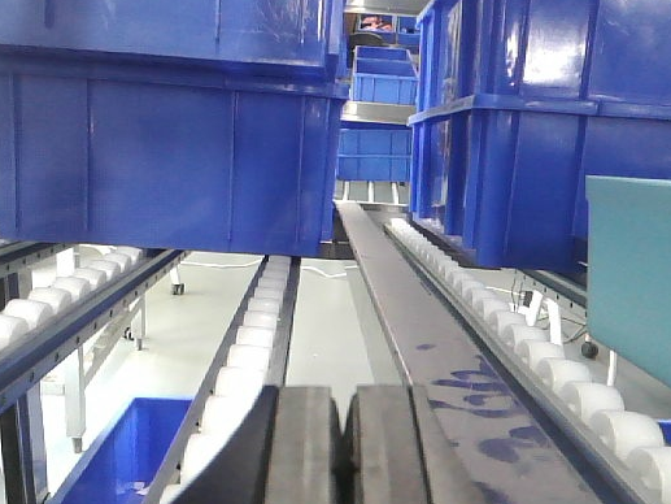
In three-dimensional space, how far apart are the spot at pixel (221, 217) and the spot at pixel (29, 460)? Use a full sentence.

Measured in 3D, the distance from the spot at pixel (221, 217) to the spot at pixel (29, 460) is 61.8 cm.

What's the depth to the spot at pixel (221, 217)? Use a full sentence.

In this image, the depth of the spot at pixel (221, 217) is roughly 63.5 cm.

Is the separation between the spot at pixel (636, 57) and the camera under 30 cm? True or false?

false

